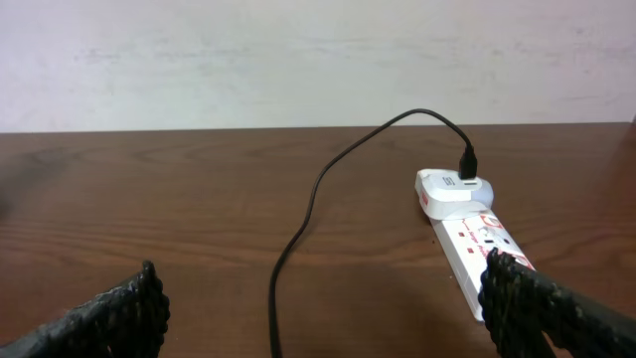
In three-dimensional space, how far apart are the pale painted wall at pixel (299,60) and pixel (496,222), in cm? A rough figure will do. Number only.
40
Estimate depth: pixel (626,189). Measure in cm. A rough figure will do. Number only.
41
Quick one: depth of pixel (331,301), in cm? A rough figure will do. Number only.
28
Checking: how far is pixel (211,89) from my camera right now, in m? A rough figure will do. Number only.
0.59
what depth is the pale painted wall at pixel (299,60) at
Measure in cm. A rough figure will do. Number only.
56
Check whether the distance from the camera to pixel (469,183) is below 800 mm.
yes
